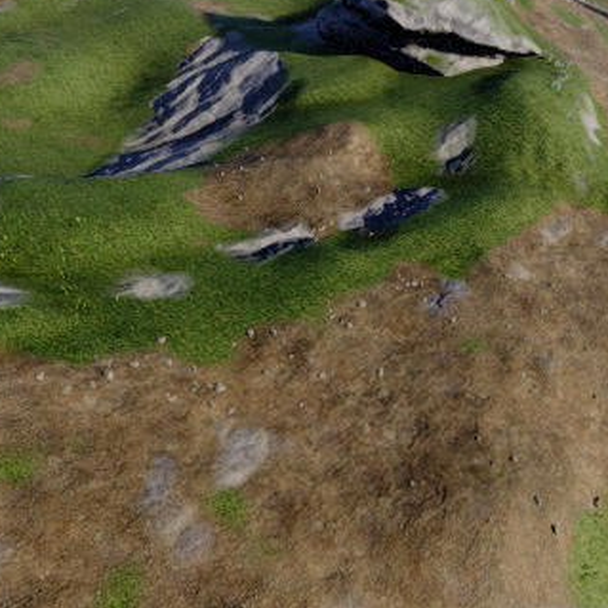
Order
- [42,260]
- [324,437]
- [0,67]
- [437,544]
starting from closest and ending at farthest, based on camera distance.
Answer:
[437,544] < [324,437] < [42,260] < [0,67]

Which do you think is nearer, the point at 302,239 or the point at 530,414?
the point at 530,414

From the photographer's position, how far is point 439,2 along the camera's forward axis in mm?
36460

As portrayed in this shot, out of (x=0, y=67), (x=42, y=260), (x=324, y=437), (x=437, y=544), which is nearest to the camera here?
(x=437, y=544)

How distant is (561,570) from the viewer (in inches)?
682

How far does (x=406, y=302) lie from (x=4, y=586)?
1412cm

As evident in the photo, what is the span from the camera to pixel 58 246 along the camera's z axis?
2479cm

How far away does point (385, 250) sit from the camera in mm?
25402

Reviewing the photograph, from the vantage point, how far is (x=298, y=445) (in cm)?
1880

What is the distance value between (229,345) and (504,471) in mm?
9350

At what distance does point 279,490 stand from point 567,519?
8.12 m

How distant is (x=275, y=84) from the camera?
38796 mm

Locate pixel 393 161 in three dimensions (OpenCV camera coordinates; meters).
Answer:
(4.98, -7.90, 32.49)

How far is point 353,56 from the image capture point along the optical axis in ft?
134

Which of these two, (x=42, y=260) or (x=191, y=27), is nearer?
(x=42, y=260)

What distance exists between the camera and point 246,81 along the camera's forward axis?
40.7m

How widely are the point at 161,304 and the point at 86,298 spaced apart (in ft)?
8.17

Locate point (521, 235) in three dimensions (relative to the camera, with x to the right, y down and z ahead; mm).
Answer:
(9887, -3082, 26463)

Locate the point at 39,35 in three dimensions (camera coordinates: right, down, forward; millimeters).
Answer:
(-19881, -20580, 46810)

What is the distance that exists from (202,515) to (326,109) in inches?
996

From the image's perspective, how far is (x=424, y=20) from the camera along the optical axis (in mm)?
36215

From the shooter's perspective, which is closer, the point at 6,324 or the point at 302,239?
the point at 6,324

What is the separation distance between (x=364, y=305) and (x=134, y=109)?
27.8 meters
